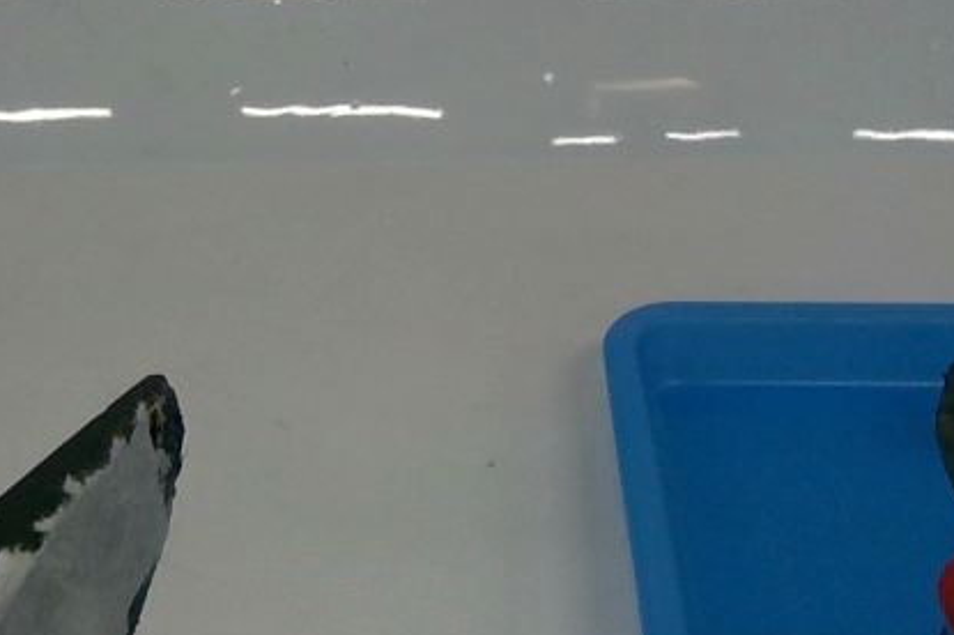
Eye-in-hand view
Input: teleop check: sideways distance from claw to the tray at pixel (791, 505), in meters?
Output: About 0.111 meters right.
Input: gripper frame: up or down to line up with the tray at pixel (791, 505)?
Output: Go down.
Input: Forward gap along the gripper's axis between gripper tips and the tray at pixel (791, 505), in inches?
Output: Close to 6.7 inches.
